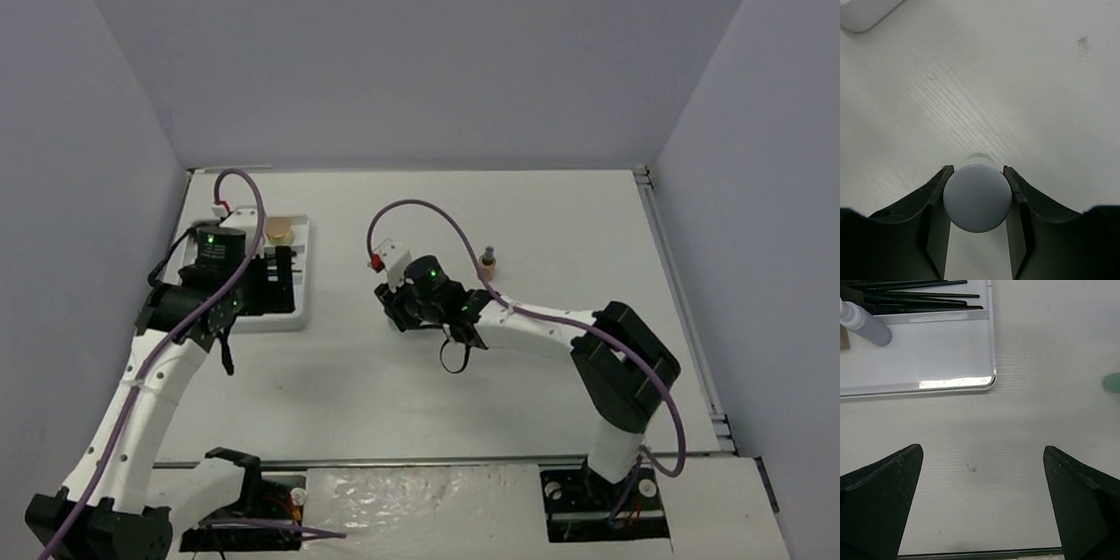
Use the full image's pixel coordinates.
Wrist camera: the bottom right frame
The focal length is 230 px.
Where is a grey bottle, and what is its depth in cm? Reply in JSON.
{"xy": [862, 323], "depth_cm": 26.0}
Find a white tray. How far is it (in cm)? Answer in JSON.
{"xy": [952, 384], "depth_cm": 34.4}
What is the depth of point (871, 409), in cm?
34.6
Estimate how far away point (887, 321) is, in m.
0.327
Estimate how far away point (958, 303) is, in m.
0.328
